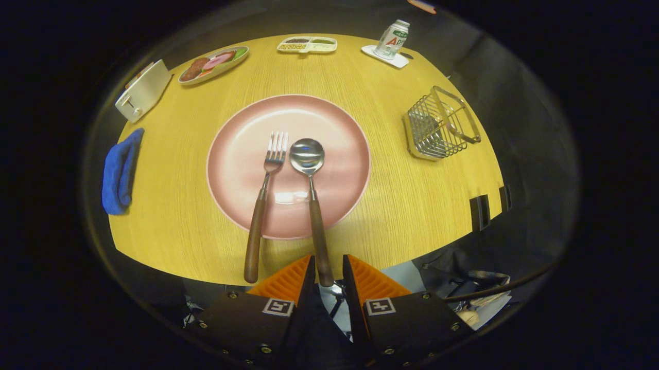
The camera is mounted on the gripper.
The Euclidean distance from the point at (452, 160) to the plate seen at (242, 154) measures 0.365 m.
The distance of the point at (215, 153) from the point at (200, 235) is about 0.126 m.
When the point at (452, 160) and the point at (200, 235) are compared by distance to the camera, the closer is the point at (200, 235).
The depth of the point at (215, 153) is 0.163 m.
Relative to the point at (310, 234), the point at (467, 180) is further back by 0.099 m.
From the viewpoint, the plate seen at (242, 154) is farther than the point at (276, 301) by approximately 0.121 m.
Measured from the camera, the point at (458, 130) is 0.302 m away.
